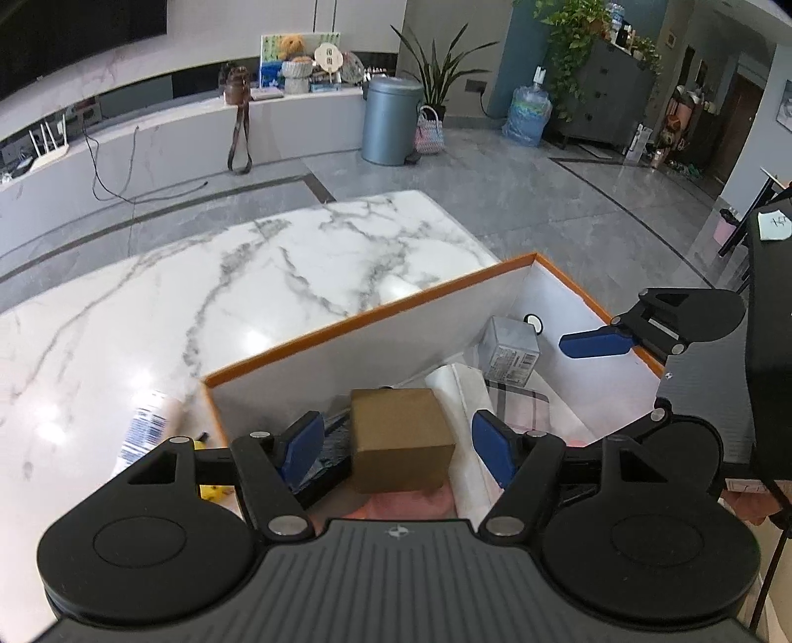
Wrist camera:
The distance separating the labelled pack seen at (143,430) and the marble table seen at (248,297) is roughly 7.6 inches.
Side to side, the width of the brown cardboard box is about 2.4 inches.
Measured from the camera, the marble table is 15.3 inches away.
